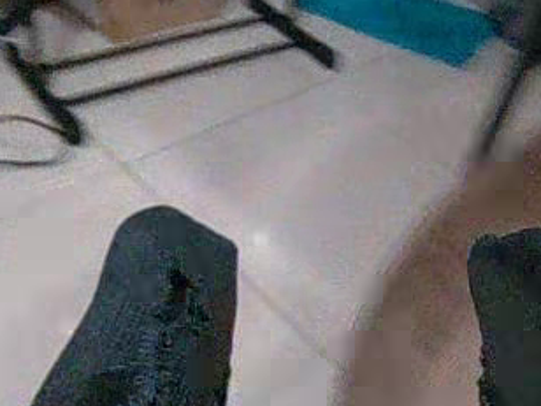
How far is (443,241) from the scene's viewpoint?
1.495ft

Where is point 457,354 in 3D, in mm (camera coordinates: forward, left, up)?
(435, -115, -93)

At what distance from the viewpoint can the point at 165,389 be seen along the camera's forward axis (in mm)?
65

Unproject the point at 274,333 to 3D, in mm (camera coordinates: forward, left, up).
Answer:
(1082, -9, -196)

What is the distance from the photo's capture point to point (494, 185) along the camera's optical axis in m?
0.461

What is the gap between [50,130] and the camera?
1.379m

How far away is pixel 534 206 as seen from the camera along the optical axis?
44.0cm

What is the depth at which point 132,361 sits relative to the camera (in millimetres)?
66

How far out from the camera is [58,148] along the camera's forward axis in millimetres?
1348

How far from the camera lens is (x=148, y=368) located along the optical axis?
66 mm

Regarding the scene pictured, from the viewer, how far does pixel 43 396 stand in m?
0.070
